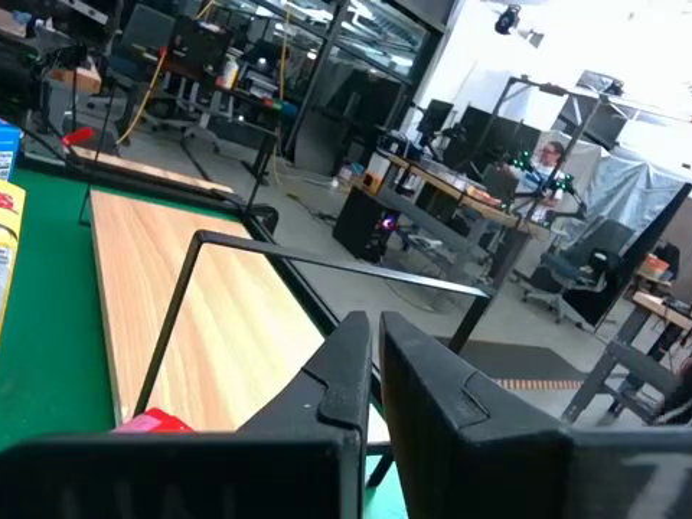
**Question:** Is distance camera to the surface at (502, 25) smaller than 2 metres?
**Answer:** no

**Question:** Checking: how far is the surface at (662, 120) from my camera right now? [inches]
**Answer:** approximately 142.1 inches

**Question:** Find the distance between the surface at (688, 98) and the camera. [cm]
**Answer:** approximately 355.4 centimetres

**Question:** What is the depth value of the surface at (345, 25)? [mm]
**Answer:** approximately 4027 millimetres

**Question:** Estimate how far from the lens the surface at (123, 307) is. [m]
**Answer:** approximately 0.327 metres

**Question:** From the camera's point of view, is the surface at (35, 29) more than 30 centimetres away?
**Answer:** yes

